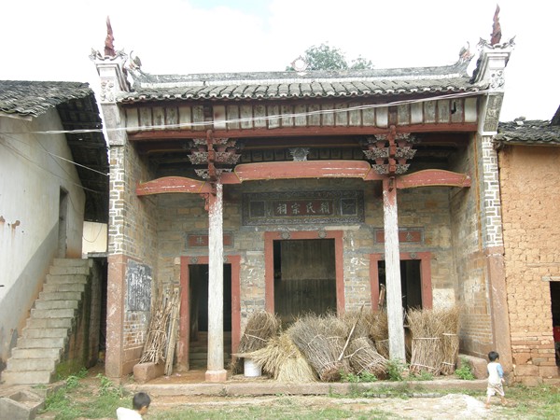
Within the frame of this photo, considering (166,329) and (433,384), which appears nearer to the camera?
(433,384)

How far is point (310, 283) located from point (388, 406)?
682 cm

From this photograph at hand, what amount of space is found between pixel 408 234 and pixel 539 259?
281 cm

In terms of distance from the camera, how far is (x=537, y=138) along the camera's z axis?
9.49 m

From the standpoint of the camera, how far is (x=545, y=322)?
9.55 meters

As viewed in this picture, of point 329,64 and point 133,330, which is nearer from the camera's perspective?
point 133,330

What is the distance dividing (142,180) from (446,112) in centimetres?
584

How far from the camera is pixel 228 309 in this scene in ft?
51.2

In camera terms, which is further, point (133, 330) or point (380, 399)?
point (133, 330)

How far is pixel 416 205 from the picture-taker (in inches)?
474

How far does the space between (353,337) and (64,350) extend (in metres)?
4.93

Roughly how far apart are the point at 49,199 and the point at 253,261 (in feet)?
14.0

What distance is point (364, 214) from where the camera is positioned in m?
12.1

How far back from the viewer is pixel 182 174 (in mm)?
12359

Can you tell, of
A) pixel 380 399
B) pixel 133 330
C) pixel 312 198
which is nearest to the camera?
pixel 380 399

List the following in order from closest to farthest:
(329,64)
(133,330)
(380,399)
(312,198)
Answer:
(380,399), (133,330), (312,198), (329,64)

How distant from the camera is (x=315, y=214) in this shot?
1209cm

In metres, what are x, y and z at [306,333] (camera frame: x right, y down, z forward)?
(0.45, 2.09, 9.69)

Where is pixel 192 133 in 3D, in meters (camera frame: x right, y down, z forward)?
(-1.56, -1.36, 10.29)

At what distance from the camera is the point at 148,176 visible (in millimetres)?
11703

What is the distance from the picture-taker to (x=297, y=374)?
938cm

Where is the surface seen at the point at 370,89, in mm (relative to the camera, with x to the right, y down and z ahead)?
(1532, -2056, 9766)

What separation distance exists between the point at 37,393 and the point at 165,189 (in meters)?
3.99
